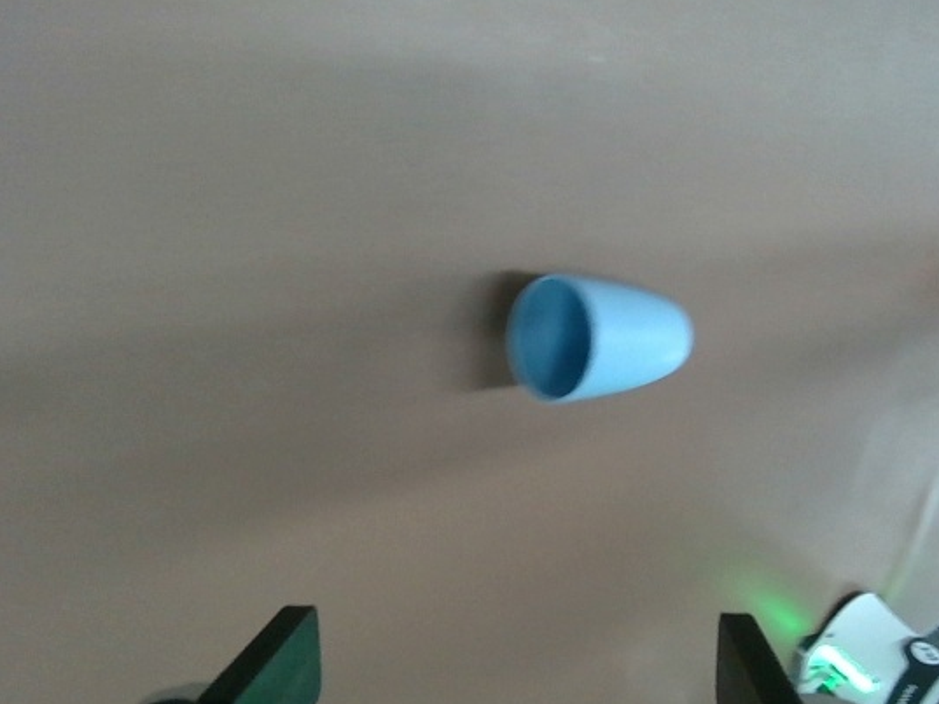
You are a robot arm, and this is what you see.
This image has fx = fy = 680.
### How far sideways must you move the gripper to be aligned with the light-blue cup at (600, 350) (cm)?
3.2 cm right

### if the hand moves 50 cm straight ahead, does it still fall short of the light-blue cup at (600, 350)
nope

